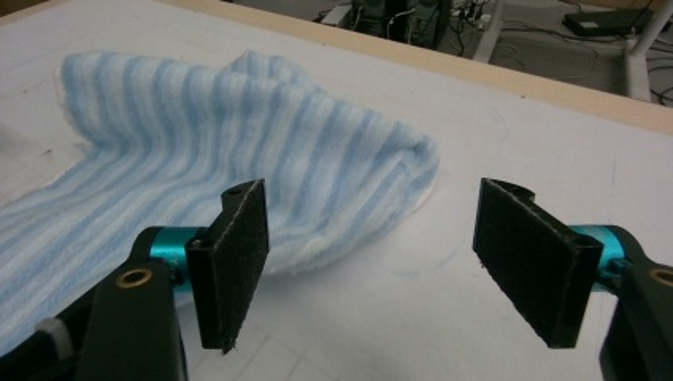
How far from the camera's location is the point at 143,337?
0.050m

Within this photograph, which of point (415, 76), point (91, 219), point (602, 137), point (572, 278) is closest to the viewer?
point (572, 278)

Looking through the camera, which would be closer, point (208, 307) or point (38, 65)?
point (208, 307)

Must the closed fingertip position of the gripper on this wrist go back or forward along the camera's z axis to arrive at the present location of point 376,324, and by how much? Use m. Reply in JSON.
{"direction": "forward", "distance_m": 0.055}

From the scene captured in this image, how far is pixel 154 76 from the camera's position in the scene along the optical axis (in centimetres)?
22.2

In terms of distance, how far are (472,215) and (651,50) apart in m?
1.995

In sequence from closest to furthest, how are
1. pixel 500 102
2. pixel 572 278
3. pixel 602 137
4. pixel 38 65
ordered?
pixel 572 278 → pixel 602 137 → pixel 500 102 → pixel 38 65

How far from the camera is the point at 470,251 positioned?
0.192 meters

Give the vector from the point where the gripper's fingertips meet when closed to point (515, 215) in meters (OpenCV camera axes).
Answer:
(0.035, 0.000, -0.027)

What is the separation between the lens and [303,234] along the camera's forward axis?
0.192 meters

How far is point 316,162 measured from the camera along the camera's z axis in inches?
8.45

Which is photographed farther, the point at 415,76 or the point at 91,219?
the point at 415,76

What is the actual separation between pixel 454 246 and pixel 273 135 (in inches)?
5.03

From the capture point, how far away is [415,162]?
218mm

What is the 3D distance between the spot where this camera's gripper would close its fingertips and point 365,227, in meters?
0.085

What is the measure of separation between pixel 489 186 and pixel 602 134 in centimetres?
22.3

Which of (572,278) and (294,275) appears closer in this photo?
(572,278)

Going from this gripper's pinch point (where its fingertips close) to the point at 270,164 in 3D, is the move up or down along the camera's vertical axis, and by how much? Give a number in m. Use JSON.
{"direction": "up", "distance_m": 0.023}

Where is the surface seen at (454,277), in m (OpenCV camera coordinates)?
(0.063, 0.046, 0.182)

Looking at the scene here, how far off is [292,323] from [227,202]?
102 millimetres

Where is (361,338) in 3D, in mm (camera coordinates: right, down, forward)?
(12, 71, 163)

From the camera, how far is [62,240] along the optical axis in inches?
7.89

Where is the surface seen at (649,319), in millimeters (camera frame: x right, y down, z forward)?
(49, 20, 54)

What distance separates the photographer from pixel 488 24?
163.5 centimetres

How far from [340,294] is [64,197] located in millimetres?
195

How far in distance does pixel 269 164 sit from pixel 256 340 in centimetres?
10.4

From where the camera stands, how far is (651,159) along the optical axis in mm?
234
